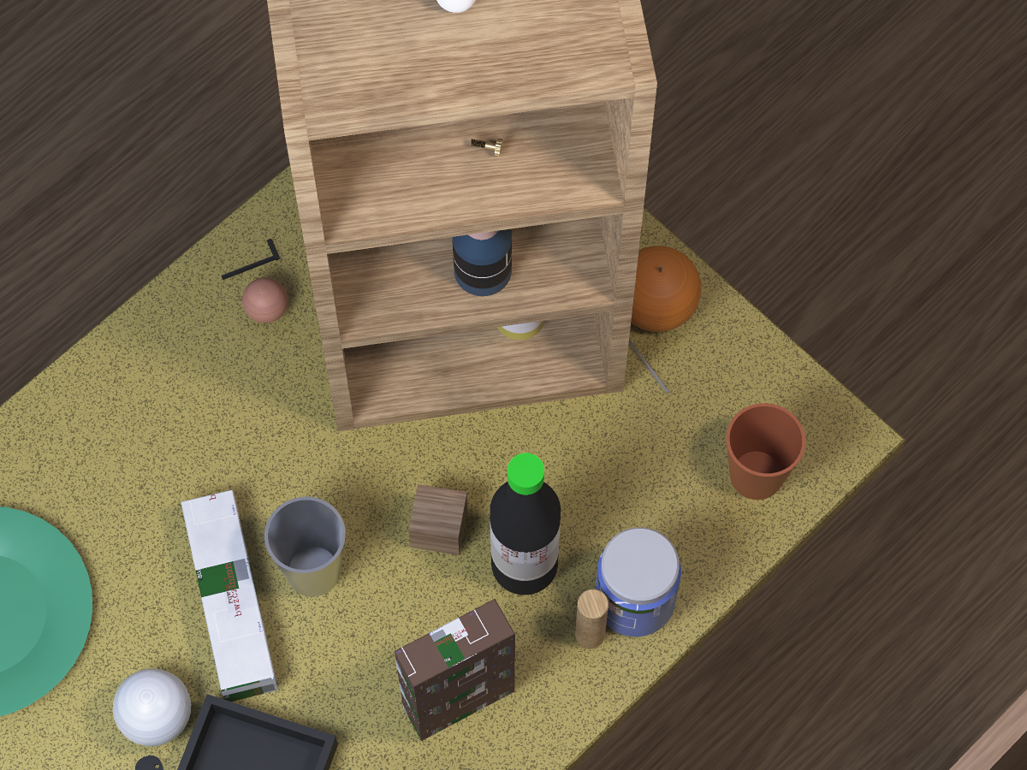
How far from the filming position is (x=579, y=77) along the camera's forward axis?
168.3cm

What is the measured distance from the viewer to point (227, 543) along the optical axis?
2.093 metres

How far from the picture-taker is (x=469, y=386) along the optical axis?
7.142 ft

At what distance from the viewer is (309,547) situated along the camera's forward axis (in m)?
2.127

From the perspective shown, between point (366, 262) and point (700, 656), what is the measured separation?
38.59 inches

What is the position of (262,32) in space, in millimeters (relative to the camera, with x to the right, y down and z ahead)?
(-337, -473, 3178)

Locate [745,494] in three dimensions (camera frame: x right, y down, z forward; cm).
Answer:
(21.0, 10.0, 214.4)

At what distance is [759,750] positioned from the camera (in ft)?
9.150

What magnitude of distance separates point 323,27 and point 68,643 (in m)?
0.669

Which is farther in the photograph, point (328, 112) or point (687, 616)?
point (687, 616)

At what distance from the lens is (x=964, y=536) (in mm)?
2895

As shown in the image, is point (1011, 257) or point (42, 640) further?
point (1011, 257)

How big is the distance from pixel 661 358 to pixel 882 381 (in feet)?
2.750

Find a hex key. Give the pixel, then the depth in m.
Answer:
(256,263), 2.239 m

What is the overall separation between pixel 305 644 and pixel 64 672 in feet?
0.694

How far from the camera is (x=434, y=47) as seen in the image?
5.553 feet

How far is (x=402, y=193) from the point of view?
6.067ft

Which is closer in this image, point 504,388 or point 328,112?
point 328,112
